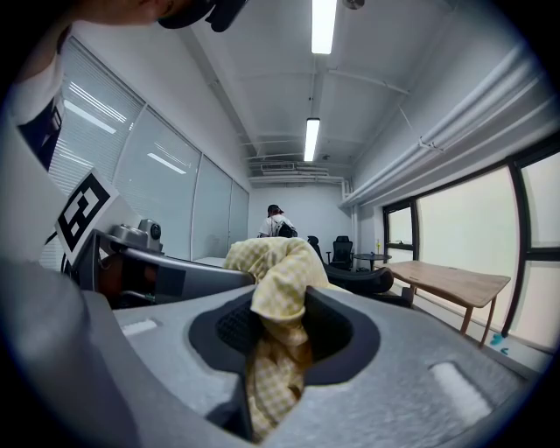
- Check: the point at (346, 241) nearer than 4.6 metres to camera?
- Yes
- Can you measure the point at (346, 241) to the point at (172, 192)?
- 4.18 metres
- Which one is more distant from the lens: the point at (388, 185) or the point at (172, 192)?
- The point at (388, 185)
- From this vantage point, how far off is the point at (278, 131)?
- 3.01 metres
